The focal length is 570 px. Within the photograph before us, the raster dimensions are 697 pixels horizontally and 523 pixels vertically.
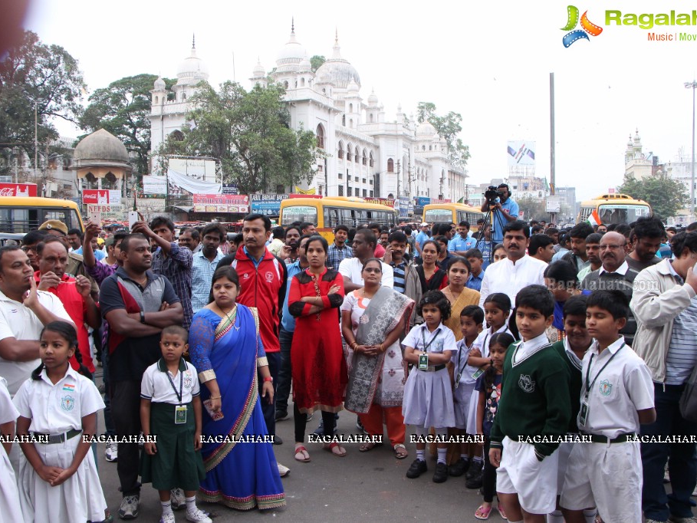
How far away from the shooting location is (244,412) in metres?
3.74

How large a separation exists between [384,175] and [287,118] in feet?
62.8

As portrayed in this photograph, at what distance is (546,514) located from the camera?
112 inches

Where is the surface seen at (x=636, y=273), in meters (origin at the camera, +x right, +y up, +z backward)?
(2.05, -0.08, -4.03)

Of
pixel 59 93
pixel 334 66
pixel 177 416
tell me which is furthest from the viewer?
pixel 334 66

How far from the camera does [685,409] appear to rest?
127 inches

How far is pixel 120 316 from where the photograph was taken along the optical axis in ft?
11.5

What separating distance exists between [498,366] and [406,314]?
1.21m

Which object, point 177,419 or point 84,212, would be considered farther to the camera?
point 84,212

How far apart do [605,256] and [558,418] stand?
176 centimetres

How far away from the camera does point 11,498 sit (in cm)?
267

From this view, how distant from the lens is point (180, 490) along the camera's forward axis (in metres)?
3.82

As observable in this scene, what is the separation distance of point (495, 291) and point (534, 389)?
1956 millimetres

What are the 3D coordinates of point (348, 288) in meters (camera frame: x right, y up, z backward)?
(0.00, -0.25, -5.29)

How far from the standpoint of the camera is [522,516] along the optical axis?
295cm

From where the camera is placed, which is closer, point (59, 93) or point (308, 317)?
point (308, 317)

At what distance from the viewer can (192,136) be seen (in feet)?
121

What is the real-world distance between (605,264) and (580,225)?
1840 mm

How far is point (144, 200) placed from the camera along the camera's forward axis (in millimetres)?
30481

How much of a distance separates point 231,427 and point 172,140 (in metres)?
37.5

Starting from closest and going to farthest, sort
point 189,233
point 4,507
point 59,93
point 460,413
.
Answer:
1. point 4,507
2. point 460,413
3. point 189,233
4. point 59,93

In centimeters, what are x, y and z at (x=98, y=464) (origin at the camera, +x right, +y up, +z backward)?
(-197, -160, -449)
